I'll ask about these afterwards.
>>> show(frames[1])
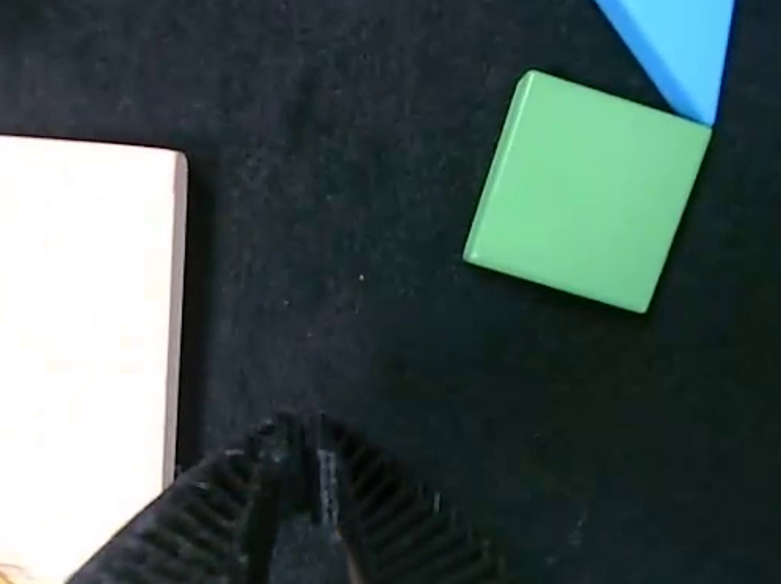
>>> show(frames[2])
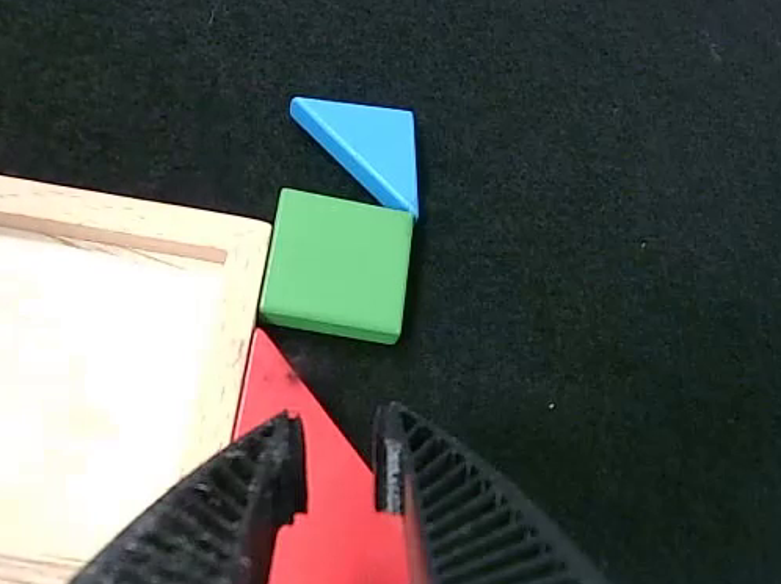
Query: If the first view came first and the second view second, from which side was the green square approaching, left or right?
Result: Right.
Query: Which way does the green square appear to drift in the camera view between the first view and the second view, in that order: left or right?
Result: Left.
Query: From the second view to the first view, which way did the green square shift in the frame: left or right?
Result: Right.
